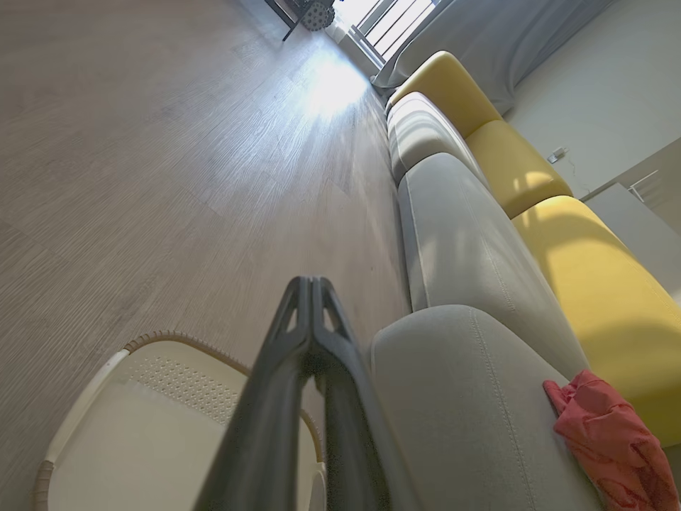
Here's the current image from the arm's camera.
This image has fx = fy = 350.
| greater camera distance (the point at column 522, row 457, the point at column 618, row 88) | The point at column 618, row 88 |
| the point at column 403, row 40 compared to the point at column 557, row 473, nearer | The point at column 557, row 473 |
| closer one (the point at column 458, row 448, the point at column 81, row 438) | The point at column 81, row 438 |
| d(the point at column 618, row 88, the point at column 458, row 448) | 119 inches |
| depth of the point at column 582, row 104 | 104 inches |
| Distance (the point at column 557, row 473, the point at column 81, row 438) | 23 inches |
